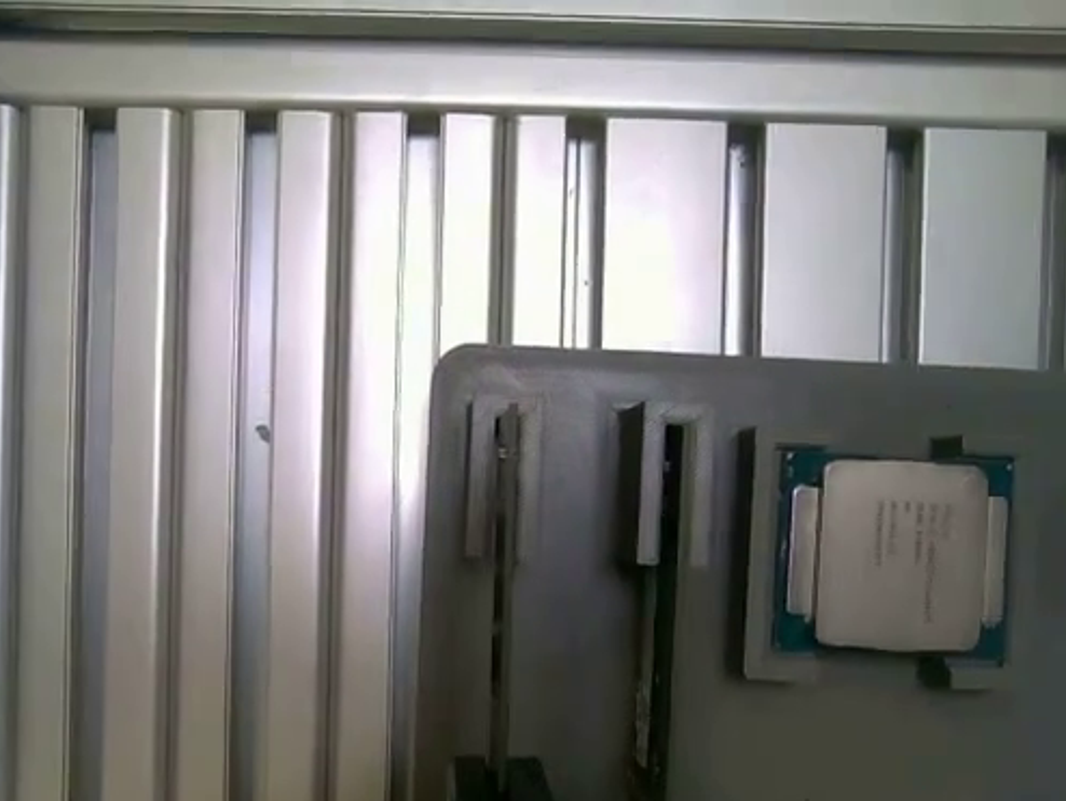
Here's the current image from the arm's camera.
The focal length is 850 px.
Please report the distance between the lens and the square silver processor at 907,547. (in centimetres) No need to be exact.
19

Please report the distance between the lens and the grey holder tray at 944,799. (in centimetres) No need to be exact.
20

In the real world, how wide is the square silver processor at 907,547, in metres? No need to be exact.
0.04

